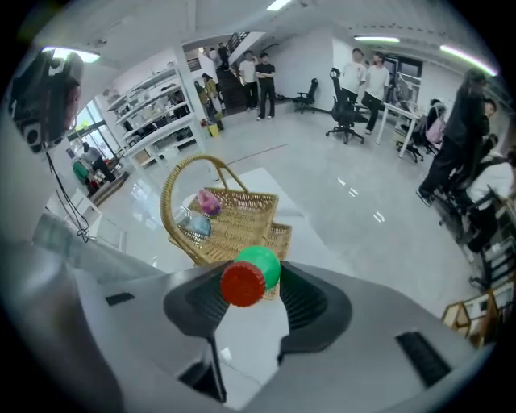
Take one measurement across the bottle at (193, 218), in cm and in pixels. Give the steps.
True span ≈ 3.9 cm
Edge pixels: (188, 231), (196, 211)
Apparent span = √((196 − 188)² + (231 − 211)²) = 22 px
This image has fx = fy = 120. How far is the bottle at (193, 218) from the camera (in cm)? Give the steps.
Depth = focal length × true span ÷ apparent span = 120 × 3.9 ÷ 22 = 21.3 cm
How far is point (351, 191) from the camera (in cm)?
101.4
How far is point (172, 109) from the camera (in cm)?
190.4
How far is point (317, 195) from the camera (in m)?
1.055
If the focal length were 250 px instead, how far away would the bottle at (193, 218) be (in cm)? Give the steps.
Depth = focal length × true span ÷ apparent span = 250 × 3.9 ÷ 22 = 44.3 cm
